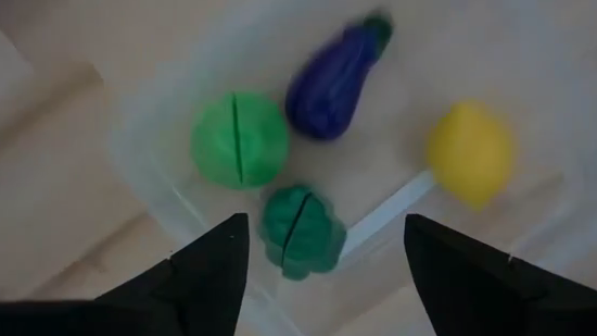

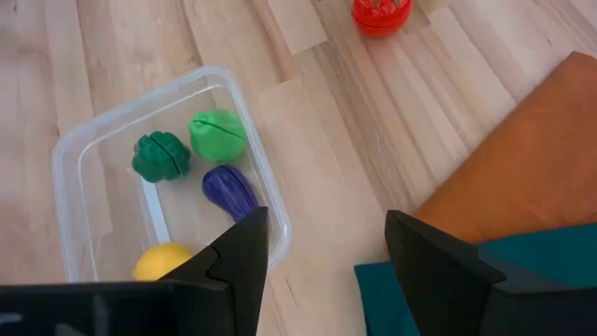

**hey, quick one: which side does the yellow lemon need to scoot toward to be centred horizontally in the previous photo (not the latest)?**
left

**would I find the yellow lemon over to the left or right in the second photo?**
left

